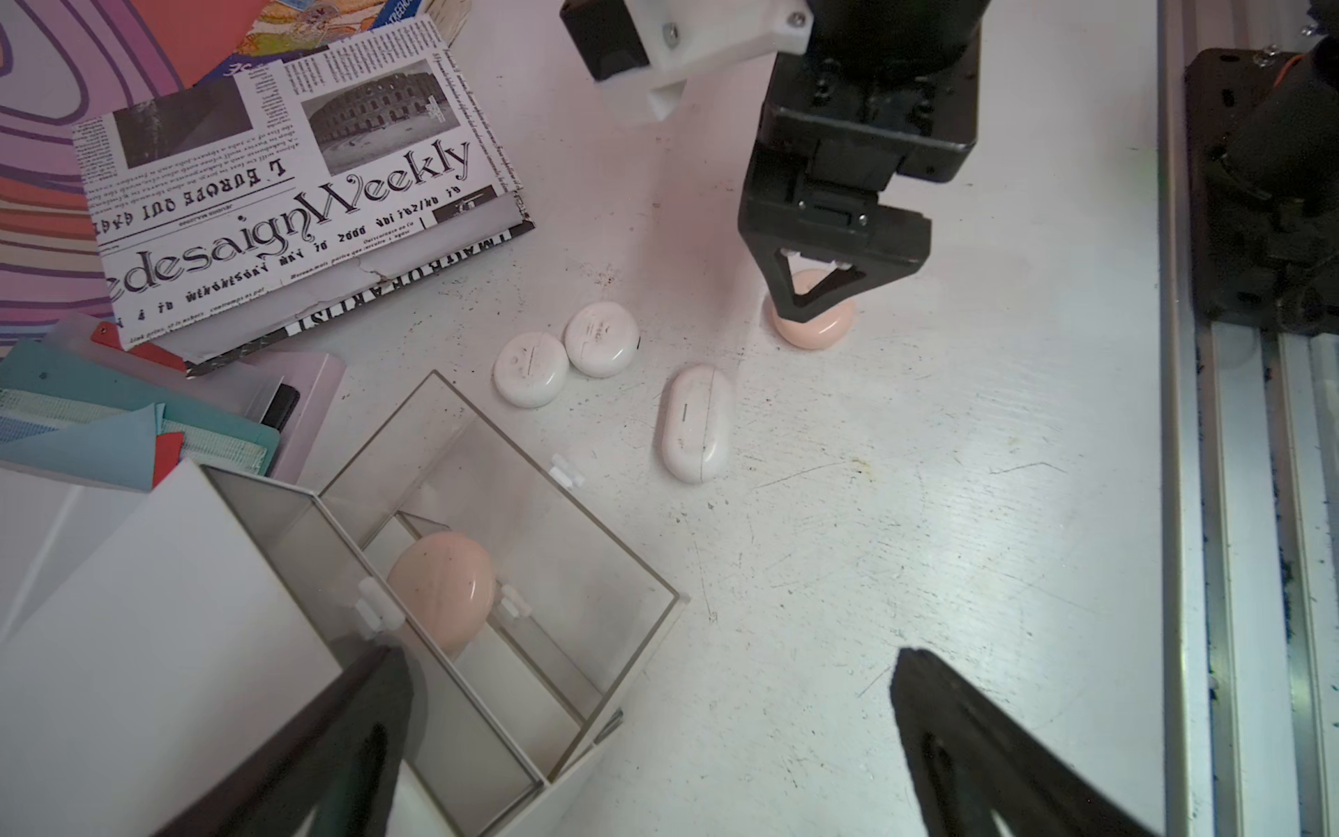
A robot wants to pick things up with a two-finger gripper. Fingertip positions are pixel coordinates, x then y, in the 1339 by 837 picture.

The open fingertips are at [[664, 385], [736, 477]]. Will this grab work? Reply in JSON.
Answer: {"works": true}

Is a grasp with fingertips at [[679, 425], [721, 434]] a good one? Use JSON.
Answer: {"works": false, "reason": "too_narrow"}

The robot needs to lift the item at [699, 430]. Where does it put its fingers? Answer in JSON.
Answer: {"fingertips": [[652, 422], [750, 437]]}

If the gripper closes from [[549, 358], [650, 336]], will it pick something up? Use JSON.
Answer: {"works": false, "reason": "finger_hits_object"}

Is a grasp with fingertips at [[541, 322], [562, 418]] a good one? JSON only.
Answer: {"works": true}

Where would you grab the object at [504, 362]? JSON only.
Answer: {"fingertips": [[557, 312], [609, 412]]}

